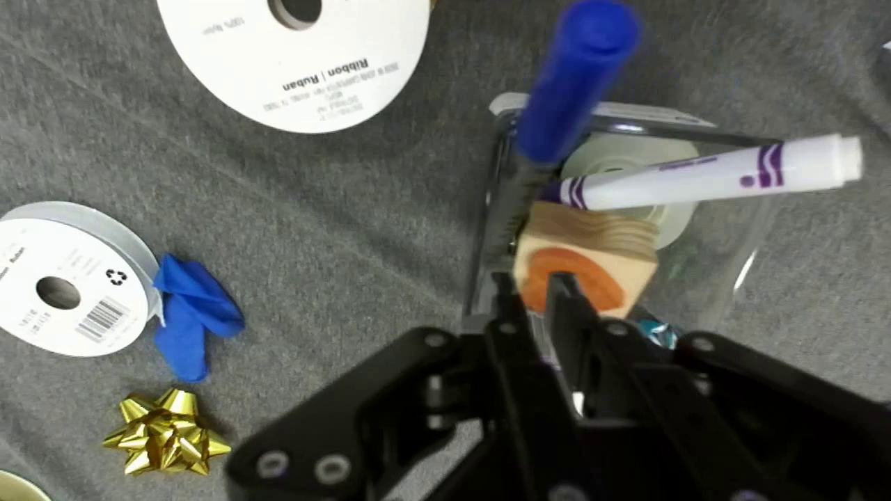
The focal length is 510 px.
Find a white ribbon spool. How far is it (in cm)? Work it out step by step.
Location: (341, 77)
Endpoints: (186, 67), (415, 67)
Apparent span = 415 - 186 = 229 px
True span ~ 9.1 cm
Depth = focal length * true span / apparent span = 510 * 9.1 / 229 = 20.3 cm
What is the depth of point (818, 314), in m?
0.31
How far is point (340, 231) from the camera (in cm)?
26.7
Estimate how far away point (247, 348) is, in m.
0.30
